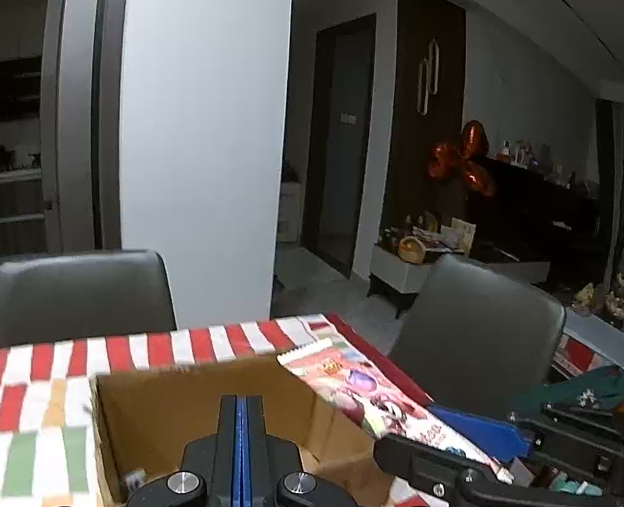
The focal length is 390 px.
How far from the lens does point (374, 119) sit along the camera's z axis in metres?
2.73

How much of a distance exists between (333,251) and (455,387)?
269.0 cm

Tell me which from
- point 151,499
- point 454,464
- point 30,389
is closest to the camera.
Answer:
point 151,499

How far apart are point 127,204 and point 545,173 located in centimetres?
362.3

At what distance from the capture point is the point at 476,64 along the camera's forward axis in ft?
8.76

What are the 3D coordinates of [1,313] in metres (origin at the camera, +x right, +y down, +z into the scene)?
(-0.597, 0.100, 0.578)

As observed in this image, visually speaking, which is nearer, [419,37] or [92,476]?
[92,476]

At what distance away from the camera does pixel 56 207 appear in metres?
1.34

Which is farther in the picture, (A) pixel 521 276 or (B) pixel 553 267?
(B) pixel 553 267

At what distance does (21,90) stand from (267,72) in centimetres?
261.7

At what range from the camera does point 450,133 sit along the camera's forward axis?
2.73 metres

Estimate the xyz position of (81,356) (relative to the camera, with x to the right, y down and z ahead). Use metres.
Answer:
(-0.368, 0.160, 0.532)

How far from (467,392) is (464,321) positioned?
164 mm

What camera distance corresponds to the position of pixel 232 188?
141.6 centimetres

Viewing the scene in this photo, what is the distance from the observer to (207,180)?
1.36 meters

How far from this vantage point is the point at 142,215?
4.210 ft

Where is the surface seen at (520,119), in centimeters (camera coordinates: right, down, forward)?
(193.1, -125.0, 305.6)

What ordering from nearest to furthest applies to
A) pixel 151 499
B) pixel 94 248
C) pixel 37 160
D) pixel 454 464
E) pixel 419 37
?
pixel 151 499 < pixel 454 464 < pixel 94 248 < pixel 419 37 < pixel 37 160

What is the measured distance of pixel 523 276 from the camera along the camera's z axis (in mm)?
3093

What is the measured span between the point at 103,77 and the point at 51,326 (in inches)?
34.89

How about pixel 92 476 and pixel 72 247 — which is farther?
pixel 72 247

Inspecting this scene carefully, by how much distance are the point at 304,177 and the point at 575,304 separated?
103.22 inches

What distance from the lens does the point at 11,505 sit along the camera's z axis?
0.819ft
